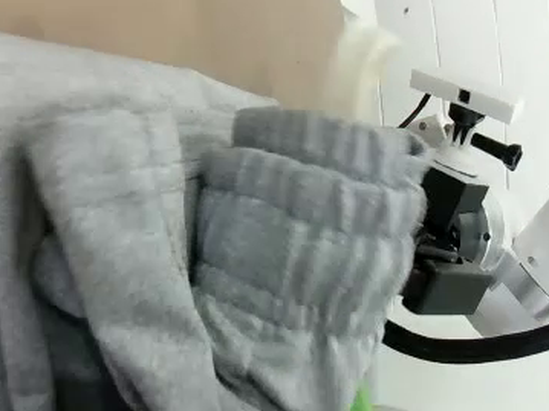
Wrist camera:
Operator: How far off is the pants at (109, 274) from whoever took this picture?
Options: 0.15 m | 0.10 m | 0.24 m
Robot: 0.10 m
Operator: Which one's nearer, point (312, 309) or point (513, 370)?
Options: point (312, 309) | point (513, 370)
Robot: point (312, 309)
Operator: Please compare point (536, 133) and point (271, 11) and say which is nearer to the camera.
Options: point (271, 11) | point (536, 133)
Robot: point (271, 11)
